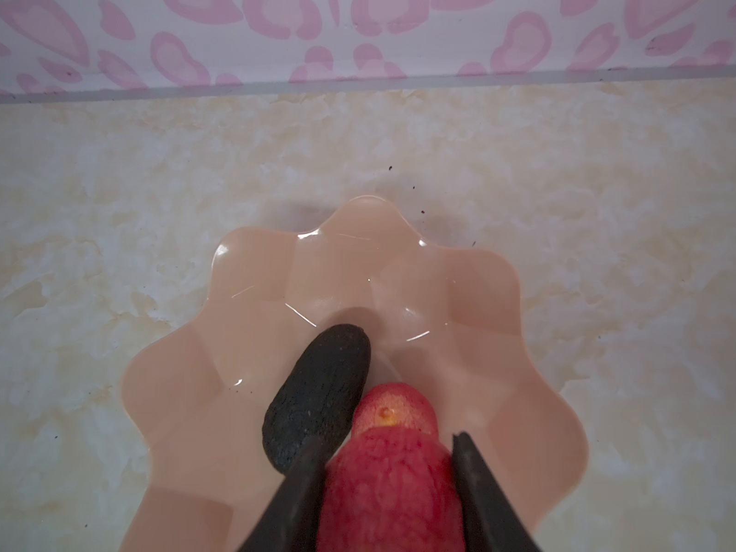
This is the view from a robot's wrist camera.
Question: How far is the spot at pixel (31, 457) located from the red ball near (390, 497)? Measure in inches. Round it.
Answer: 13

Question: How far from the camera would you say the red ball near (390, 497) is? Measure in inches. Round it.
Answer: 3

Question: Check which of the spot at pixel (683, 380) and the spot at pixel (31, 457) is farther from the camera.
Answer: spot at pixel (31, 457)

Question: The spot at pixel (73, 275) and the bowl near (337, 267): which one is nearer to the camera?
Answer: bowl near (337, 267)

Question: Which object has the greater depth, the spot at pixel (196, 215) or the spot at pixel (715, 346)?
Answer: spot at pixel (196, 215)

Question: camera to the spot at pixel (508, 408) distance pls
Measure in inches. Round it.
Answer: 7

